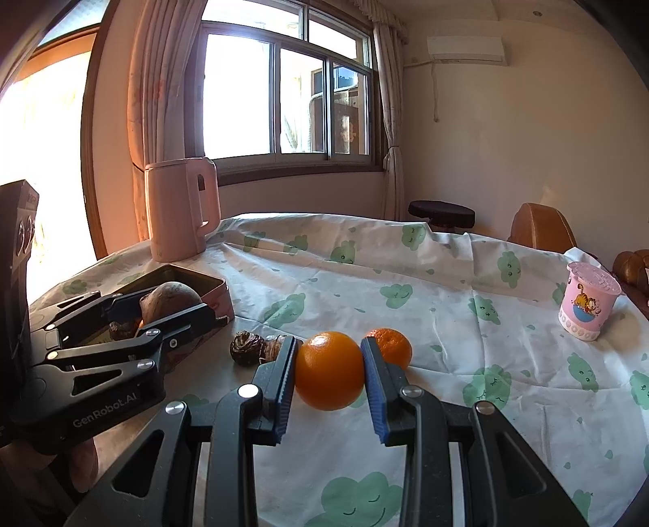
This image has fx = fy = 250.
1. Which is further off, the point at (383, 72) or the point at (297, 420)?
the point at (383, 72)
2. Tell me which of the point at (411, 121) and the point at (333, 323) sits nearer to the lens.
the point at (333, 323)
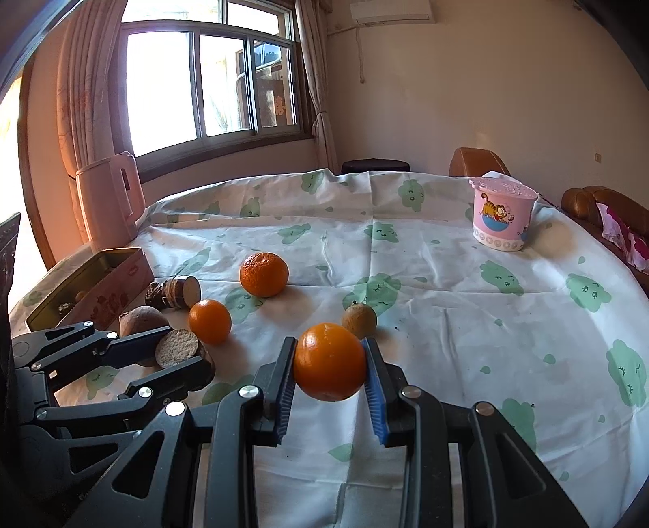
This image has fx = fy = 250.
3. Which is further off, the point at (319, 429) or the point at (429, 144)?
the point at (429, 144)
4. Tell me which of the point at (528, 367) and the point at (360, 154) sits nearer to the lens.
the point at (528, 367)
